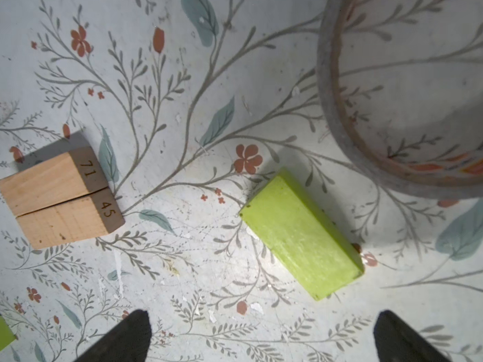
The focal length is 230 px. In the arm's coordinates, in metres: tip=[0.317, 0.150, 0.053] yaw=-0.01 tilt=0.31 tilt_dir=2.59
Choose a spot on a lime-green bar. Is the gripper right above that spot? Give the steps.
Lime-green bar: at (301, 236)
Going straight down, the gripper lands at: (280, 259)
Gap right in the picture ~ 0.013 m
Gap up in the picture ~ 0.024 m
Picture right, in the arm's axes = (cos(yaw), sin(yaw)) = (cos(-0.01), sin(-0.01)) = (1.000, -0.010)
Picture up, in the arm's axes = (-sin(yaw), cos(yaw)) = (0.010, 1.000)
Move = gap right * picture right + gap up * picture up = 0.013 * (1.000, -0.010) + 0.024 * (0.010, 1.000) = (0.013, 0.024) m
New position = tip + move = (0.317, 0.150) + (0.013, 0.024) = (0.330, 0.174) m
Length of the move = sqrt(0.013**2 + 0.024**2) = 0.027 m
Lined up (within 0.02 m)? 0.027 >= 0.02, so no
